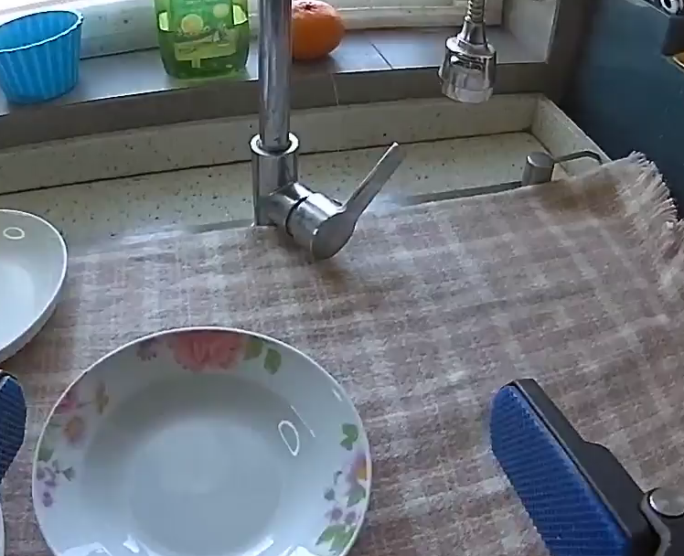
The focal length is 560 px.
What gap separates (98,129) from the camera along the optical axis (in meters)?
0.51

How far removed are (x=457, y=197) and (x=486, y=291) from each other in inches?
5.78

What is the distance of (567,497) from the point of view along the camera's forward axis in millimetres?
88

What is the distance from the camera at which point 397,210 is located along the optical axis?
1.580 ft

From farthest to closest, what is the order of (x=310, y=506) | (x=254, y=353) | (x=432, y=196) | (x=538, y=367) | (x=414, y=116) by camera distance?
1. (x=414, y=116)
2. (x=432, y=196)
3. (x=538, y=367)
4. (x=254, y=353)
5. (x=310, y=506)

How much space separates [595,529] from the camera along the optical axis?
7.8cm

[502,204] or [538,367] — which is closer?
[538,367]

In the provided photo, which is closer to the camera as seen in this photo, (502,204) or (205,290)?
(205,290)

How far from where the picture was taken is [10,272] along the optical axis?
0.40 meters

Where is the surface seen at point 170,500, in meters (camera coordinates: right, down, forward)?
(-0.091, 0.127, 0.288)

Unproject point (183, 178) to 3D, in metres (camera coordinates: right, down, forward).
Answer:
(-0.160, -0.100, 0.549)

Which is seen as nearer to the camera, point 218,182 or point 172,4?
point 172,4

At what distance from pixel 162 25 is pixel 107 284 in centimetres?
26.4

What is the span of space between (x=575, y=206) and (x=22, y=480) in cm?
50.0

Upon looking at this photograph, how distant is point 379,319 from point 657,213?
0.935ft

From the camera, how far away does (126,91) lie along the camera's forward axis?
1.656ft

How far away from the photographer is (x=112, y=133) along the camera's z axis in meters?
0.52

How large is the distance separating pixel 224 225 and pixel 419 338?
213 mm

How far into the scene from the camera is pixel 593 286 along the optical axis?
0.43m

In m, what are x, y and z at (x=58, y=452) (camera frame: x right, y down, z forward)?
(-0.152, 0.101, 0.274)

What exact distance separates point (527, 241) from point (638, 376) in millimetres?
152

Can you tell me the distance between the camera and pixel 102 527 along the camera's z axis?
10.26 inches

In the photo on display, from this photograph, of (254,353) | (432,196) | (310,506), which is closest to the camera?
(310,506)
